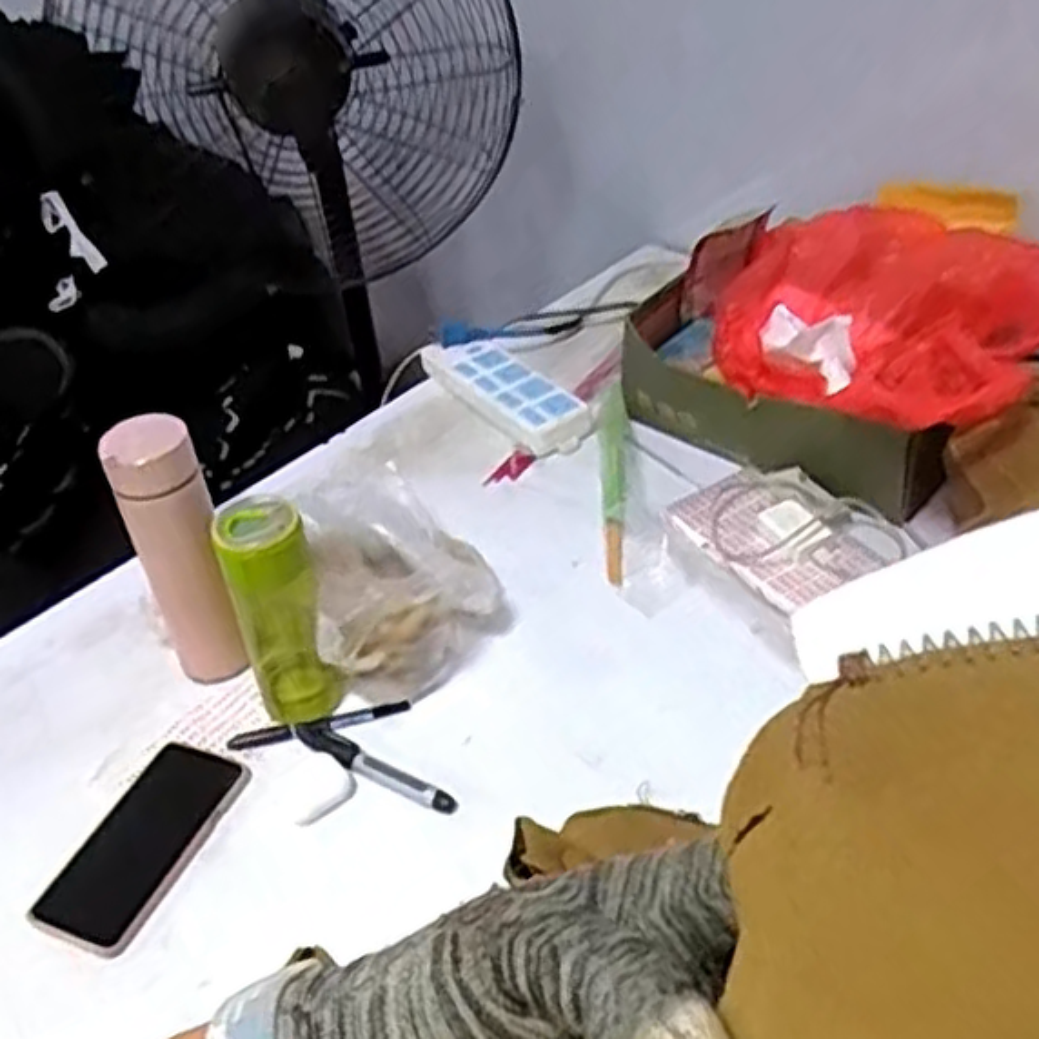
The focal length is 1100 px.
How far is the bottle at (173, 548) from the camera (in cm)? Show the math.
Edges: (133, 417), (228, 680)
True size across the line of sight ≈ 22.0 cm
Size in the image = √((228 - 133)² + (680 - 417)²) = 280 px
Depth = focal length × true size / size in the image = 1100 × 22.0 / 280 = 86.4 cm
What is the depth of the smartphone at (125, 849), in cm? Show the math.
Edges: (217, 754), (69, 940)
True size across the line of sight ≈ 17.2 cm
Size in the image = √((217 - 69)² + (940 - 754)²) = 238 px
Depth = focal length × true size / size in the image = 1100 × 17.2 / 238 = 79.5 cm
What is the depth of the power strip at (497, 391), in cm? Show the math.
Edges: (431, 345), (577, 444)
True size across the line of sight ≈ 19.5 cm
Size in the image = √((577 - 431)² + (444 - 345)²) = 176 px
Depth = focal length × true size / size in the image = 1100 × 19.5 / 176 = 121.9 cm
